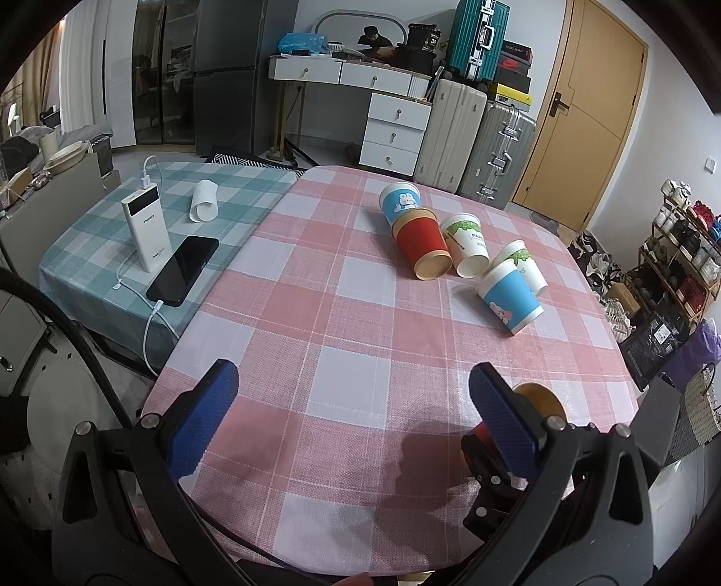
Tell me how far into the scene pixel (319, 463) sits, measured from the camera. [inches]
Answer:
7.6
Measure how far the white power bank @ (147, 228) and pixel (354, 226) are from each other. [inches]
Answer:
14.2
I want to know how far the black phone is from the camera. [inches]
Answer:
16.2
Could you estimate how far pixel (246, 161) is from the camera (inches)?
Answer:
65.9
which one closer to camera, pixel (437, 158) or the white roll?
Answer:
white roll
